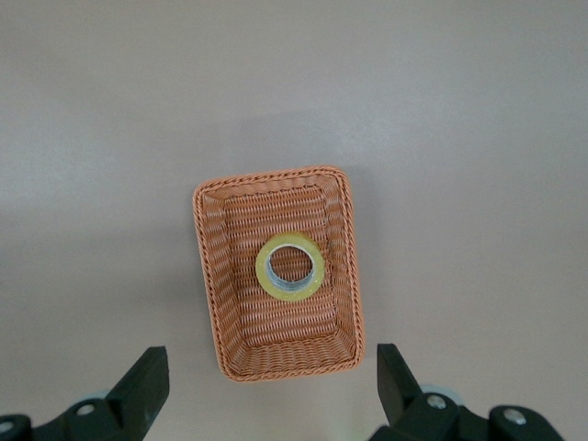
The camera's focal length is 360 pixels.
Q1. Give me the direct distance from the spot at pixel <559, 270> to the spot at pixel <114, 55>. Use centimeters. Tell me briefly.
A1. I get 83.9 centimetres.

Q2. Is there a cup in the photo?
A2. No, there is no cup in the photo.

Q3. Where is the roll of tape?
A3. The roll of tape is inside the woven basket.

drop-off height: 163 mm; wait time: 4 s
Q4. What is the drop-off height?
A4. The drop-off height is 163 mm.

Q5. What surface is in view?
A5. A plain, smooth grey surface

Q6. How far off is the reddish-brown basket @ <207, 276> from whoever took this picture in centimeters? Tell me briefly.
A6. I'd estimate 57.0 centimetres.

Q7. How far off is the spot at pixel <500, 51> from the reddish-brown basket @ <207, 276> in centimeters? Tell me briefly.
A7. Best guess: 59.4 centimetres.

